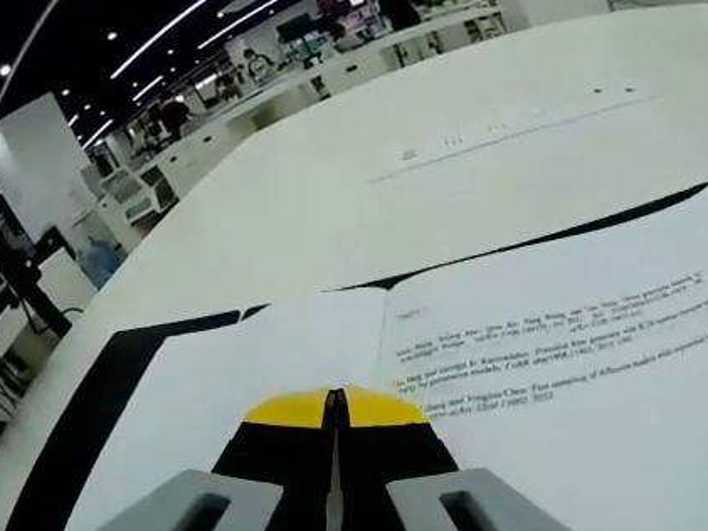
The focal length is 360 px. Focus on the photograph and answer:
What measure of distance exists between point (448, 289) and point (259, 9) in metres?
6.603

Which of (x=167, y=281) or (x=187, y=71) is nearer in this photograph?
(x=167, y=281)

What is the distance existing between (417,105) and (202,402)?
1.431 ft

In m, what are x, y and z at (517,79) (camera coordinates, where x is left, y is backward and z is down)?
(-0.212, -0.371, -0.229)

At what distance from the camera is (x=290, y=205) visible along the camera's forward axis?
348 mm

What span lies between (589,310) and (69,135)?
5.217m

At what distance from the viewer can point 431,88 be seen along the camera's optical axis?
19.57 inches

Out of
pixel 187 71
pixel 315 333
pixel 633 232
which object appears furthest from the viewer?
pixel 187 71

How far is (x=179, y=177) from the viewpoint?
7.944 ft

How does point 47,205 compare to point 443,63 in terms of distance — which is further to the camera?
point 47,205

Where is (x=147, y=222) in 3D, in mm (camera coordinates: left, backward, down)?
(1859, -2795, -361)

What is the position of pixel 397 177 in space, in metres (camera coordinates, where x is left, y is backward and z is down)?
(-0.038, -0.293, -0.074)

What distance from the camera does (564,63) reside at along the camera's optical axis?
1.173 feet

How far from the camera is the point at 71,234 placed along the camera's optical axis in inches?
126.28

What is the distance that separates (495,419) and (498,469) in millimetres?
18

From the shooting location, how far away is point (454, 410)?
0.363ft

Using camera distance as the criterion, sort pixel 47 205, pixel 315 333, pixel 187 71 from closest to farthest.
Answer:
pixel 315 333 → pixel 47 205 → pixel 187 71

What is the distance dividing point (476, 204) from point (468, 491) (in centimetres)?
18.2

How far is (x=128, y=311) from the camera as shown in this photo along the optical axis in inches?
12.88

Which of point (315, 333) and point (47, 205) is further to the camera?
point (47, 205)

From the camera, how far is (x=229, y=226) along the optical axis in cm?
38.7

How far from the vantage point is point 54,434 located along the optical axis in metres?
0.201

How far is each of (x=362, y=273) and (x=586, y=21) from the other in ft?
2.742
